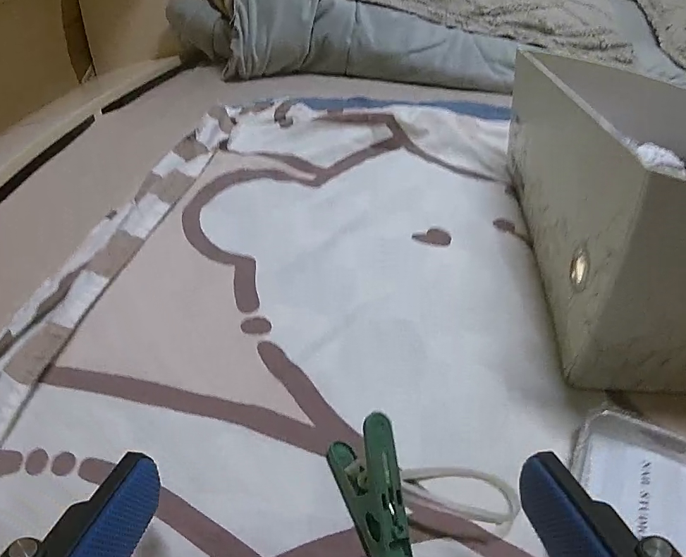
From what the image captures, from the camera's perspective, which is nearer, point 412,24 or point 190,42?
point 412,24

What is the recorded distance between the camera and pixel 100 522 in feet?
0.224

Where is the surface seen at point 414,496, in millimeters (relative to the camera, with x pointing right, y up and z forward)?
(27, -79, 142)

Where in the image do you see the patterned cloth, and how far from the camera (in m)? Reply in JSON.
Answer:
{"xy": [376, 288], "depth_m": 0.234}

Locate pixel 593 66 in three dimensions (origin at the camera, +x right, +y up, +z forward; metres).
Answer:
(0.219, 0.195, 0.304)

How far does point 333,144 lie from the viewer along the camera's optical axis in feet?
1.200

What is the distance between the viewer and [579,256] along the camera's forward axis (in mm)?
182

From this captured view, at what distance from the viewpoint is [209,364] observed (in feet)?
0.598

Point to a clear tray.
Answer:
[646,485]

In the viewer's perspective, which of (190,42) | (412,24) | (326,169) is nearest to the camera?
(326,169)

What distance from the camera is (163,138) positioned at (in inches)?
17.28

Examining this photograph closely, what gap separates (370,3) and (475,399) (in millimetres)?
662

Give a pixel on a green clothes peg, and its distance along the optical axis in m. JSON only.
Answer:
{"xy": [376, 496], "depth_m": 0.127}

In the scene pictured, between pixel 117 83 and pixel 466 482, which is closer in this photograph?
pixel 466 482

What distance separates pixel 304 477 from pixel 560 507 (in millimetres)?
96

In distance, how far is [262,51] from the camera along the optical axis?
611 mm

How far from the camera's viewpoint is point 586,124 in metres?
0.165

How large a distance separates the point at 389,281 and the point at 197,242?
11.7 centimetres

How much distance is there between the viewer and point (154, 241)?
0.806ft

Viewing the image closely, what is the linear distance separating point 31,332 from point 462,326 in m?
0.221
